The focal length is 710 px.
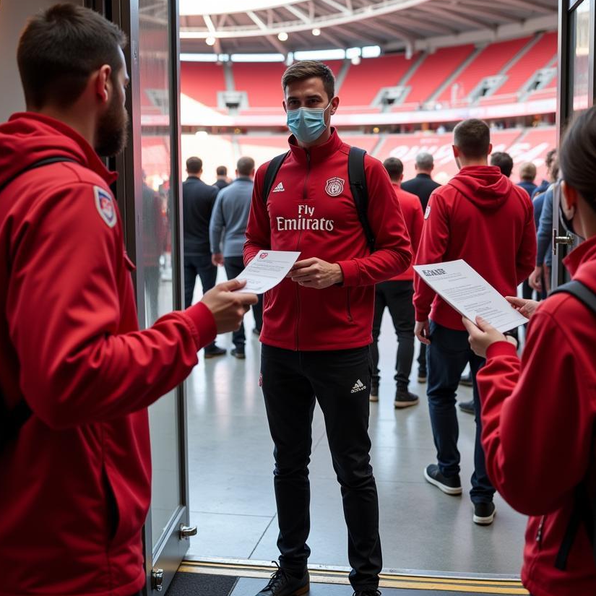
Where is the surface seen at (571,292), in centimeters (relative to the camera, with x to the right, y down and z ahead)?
(45, -1, 117)

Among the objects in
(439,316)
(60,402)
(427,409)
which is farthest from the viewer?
(427,409)

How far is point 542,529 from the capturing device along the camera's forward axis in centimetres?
129

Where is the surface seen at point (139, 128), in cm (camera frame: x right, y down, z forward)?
(-54, -57, 241)

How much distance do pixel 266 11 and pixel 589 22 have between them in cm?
2183

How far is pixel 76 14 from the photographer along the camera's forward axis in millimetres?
1310

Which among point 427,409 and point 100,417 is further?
point 427,409

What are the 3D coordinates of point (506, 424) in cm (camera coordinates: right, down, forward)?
(36, 22, 121)

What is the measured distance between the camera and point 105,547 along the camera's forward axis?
125 cm

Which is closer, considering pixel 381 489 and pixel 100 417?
pixel 100 417

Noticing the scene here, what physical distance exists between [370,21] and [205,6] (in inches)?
215

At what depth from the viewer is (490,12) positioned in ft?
72.0

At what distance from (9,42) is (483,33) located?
24.4 m

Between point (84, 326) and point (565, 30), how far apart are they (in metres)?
3.26

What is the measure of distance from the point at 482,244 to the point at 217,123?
84.3 feet

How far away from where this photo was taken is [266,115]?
27.9 m

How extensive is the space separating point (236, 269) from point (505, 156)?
2.84 metres

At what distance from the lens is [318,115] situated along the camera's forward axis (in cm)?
254

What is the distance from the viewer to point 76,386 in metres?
1.09

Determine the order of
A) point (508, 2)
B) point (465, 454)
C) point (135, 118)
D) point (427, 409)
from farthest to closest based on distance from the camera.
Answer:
point (508, 2) > point (427, 409) > point (465, 454) > point (135, 118)

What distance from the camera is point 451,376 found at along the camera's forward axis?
365 cm

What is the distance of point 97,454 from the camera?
125 cm
